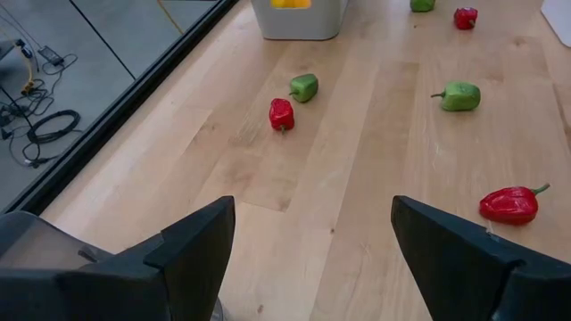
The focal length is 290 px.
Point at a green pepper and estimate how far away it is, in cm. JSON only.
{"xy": [460, 96], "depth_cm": 30.0}
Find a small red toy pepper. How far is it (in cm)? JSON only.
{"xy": [467, 13], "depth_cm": 39.6}
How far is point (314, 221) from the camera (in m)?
0.258
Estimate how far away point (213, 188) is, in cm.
29.5
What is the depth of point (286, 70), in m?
0.404
